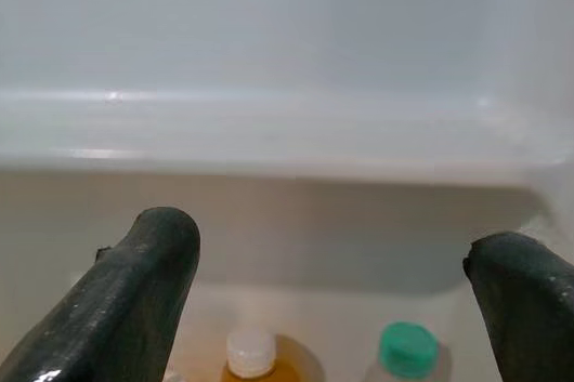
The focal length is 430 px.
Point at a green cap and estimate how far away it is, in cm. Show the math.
Pixel: (407, 345)
Edge pixels: (379, 350), (438, 350)
Span in the image = 438 - 379 = 59 px
True span ≈ 2.9 cm
Depth = focal length · true span / span in the image = 430 · 2.9 / 59 = 21.1 cm
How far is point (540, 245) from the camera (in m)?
0.086
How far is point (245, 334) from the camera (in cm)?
24.7
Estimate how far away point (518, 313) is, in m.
0.081
